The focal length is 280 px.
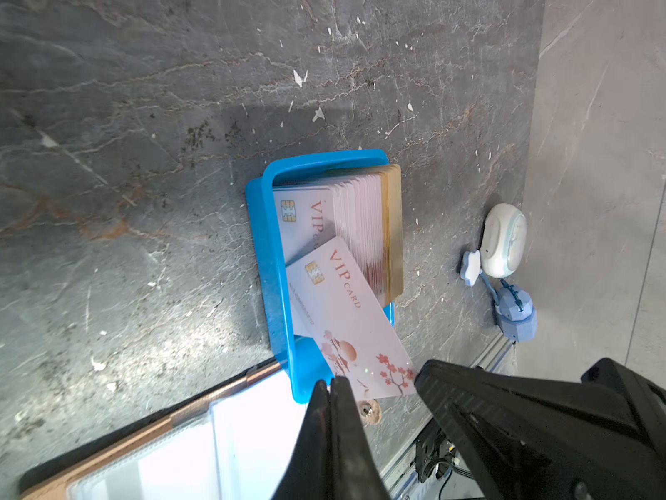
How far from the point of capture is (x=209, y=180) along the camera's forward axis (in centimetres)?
14.8

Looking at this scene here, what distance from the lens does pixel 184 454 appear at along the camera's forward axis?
0.516ft

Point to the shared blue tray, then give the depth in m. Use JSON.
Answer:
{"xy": [272, 268], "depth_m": 0.145}

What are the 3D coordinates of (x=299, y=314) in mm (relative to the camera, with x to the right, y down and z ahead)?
(-19, 34, 164)

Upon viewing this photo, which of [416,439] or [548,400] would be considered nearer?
[548,400]

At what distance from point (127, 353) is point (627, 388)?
0.699 ft

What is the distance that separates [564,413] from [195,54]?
21.1cm

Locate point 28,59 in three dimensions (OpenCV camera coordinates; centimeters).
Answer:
(-11.1, -6.5, 9.8)

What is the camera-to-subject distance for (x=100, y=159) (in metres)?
0.12

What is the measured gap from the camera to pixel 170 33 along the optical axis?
124mm

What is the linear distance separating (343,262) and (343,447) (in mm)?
85

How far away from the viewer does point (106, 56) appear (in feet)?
0.37

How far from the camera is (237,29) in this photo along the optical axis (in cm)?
14.3

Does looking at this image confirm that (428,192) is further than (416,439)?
No

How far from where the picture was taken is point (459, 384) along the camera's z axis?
0.12m

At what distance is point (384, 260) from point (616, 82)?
56.5cm

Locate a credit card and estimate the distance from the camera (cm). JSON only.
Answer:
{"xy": [349, 312], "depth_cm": 14.8}

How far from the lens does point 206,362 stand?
165 millimetres

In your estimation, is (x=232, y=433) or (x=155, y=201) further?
(x=232, y=433)
